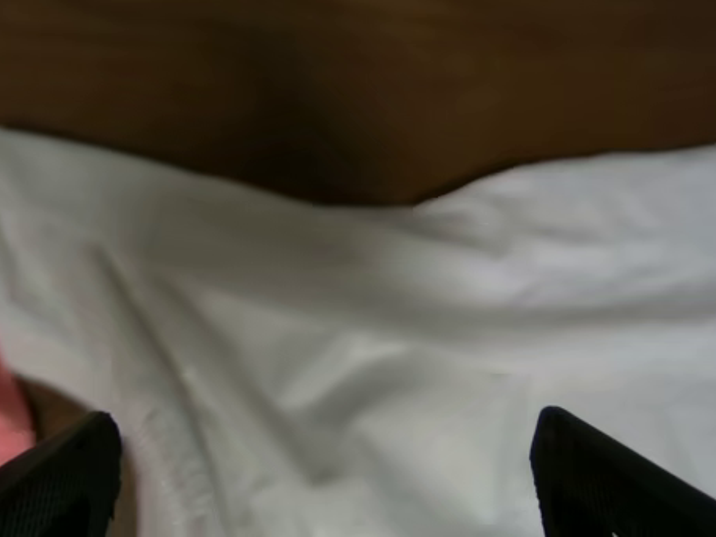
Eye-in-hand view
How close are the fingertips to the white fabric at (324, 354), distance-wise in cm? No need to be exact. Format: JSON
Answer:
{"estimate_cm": 13}
